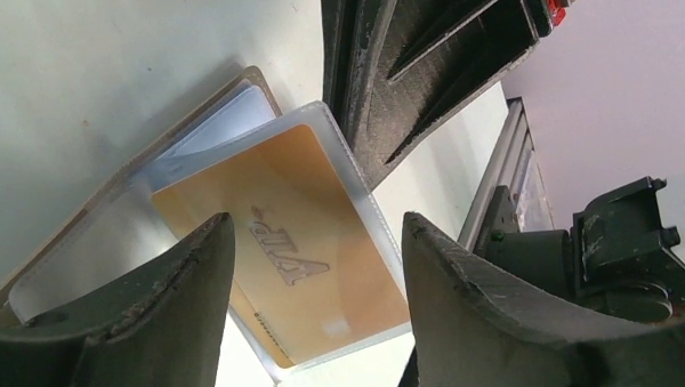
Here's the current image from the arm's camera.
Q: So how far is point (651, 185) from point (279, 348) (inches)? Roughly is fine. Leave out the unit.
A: 12
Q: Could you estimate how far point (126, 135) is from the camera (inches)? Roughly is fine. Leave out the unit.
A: 6
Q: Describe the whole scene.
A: A wrist camera looks past two dark gripper fingers at a flat item in a clear sleeve on a pale surface. A ridged black part comes in from the top, and another dark mechanical piece is at the right. The background on the right is a plain pinkish-lavender.
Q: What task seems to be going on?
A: The robot seems to be handling a card together with a clear sleeve or holder.
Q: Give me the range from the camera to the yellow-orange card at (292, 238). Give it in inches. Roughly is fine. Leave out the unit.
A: 6
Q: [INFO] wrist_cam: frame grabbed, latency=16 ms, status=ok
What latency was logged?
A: 16 ms
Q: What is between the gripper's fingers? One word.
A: Card
